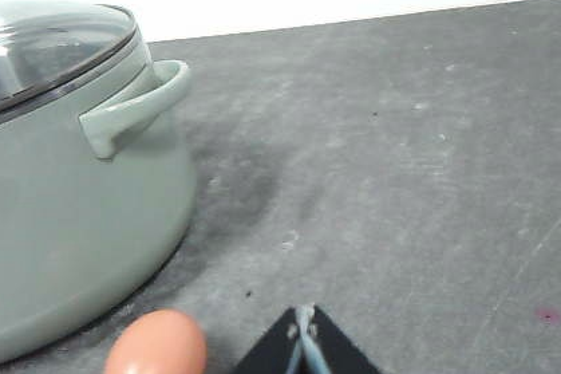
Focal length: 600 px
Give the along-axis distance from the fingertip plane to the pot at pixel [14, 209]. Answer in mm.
Around 146 mm forward.
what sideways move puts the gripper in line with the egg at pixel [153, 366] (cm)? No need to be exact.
Maybe 7 cm left.
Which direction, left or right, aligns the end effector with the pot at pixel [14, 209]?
Easy: left.
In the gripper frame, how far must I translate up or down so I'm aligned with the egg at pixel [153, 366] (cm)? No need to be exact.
The gripper should go 9 cm down.
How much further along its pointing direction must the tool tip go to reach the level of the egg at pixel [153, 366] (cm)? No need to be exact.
11 cm.
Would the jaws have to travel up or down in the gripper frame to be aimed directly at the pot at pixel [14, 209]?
Move the gripper down.
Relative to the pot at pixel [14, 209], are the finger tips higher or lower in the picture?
In the picture, the finger tips appear lower than the pot at pixel [14, 209].
